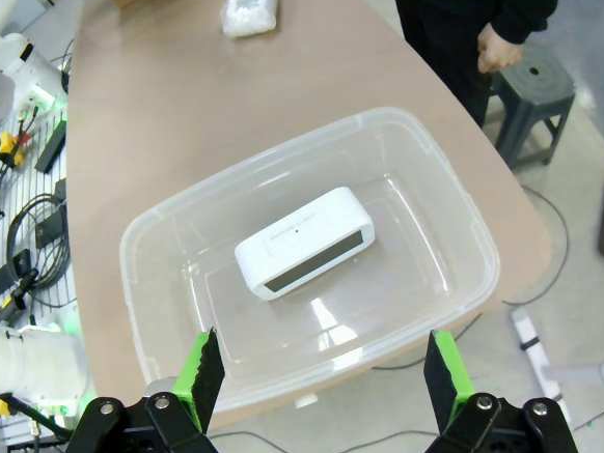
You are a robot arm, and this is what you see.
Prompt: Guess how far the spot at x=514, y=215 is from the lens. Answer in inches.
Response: about 15.2 in

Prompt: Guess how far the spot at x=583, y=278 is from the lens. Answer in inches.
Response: about 43.9 in

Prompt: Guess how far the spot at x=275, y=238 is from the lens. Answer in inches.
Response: about 14.1 in

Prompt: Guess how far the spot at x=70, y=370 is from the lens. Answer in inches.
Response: about 21.4 in

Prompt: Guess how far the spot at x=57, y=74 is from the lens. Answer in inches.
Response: about 34.4 in

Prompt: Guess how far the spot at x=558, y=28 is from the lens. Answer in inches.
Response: about 61.0 in

